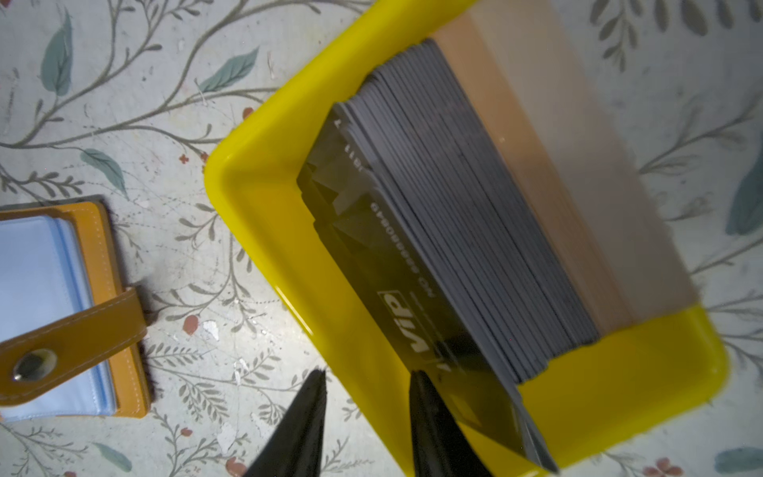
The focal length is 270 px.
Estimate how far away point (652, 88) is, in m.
0.096
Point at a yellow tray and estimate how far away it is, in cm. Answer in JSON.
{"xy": [624, 383], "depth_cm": 7.9}
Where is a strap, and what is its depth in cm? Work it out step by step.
Location: (91, 335)
Opposite edges: (56, 321), (78, 373)
Span in the image = √((78 - 56)² + (373 - 321)²) = 56 px
True span ≈ 2.1 cm
Depth = focal length · true span / span in the image = 270 · 2.1 / 56 = 10.1 cm
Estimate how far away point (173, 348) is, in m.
0.136
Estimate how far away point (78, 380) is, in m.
0.133
